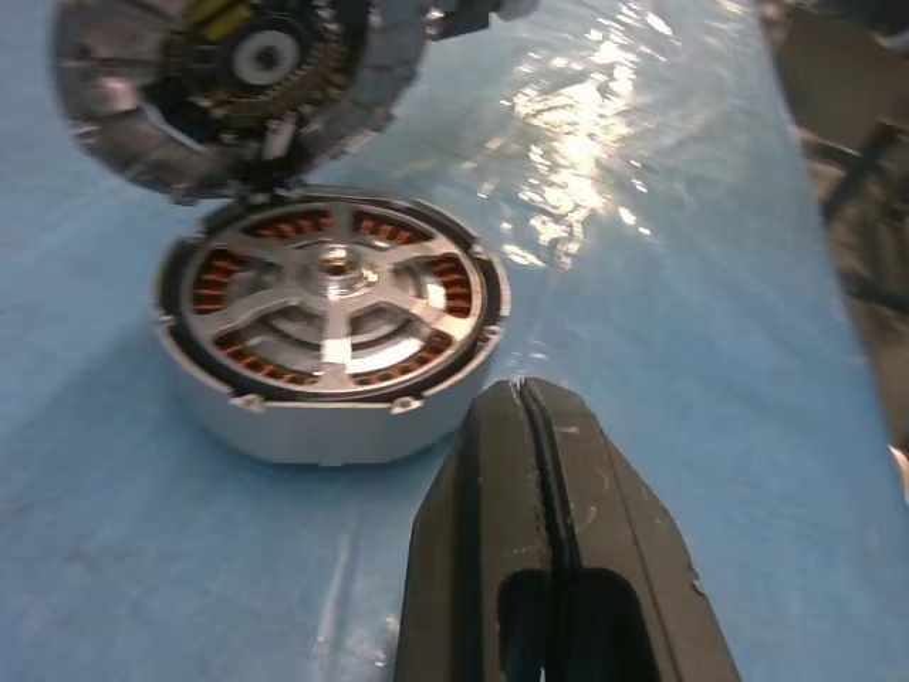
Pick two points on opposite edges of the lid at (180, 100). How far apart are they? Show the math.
True size ≈ 8.8 cm
Edge pixels: (61, 100), (395, 100)
Size in pixels = 395 - 61 = 334 px
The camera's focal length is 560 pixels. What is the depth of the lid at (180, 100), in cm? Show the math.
Depth = focal length × true size / size in pixels = 560 × 8.8 / 334 = 14.8 cm
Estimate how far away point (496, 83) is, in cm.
32.8
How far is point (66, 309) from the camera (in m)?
0.170
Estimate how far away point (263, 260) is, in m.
0.158
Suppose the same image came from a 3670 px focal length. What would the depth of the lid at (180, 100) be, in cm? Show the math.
Depth = focal length × true size / size in pixels = 3670 × 8.8 / 334 = 96.7 cm
